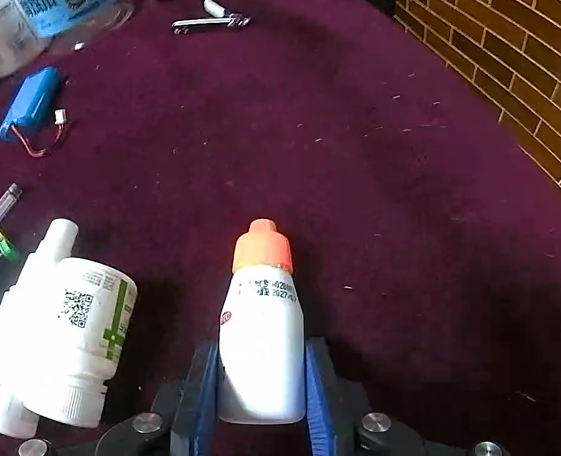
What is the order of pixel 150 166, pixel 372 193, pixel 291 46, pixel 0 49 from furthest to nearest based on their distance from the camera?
pixel 0 49 → pixel 291 46 → pixel 150 166 → pixel 372 193

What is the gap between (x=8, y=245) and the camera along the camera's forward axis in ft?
0.52

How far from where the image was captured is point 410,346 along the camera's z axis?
0.400 feet

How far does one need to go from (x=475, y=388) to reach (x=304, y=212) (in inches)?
3.78

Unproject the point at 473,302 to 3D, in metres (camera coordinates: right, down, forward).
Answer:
(0.072, 0.026, 0.126)

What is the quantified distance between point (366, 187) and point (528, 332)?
0.294 feet

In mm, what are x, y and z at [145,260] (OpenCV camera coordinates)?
(-58, 14, 156)

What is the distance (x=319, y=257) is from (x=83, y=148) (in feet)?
0.51

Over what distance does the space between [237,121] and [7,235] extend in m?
0.15

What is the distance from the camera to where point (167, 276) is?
150 millimetres

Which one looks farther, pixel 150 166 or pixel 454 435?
pixel 150 166

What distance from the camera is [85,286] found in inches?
4.56

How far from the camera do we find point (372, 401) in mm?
114

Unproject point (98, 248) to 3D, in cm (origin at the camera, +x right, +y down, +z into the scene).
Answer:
(-8.5, 0.9, 16.3)

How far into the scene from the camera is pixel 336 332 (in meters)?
0.13

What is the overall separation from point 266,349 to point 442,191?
9.9 centimetres

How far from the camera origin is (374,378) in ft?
0.39

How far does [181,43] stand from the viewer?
0.25 meters

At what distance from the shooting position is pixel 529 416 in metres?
0.10

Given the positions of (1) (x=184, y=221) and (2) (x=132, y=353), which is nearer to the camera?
(2) (x=132, y=353)

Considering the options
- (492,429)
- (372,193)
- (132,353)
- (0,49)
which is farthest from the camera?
(0,49)

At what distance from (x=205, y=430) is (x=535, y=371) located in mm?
114
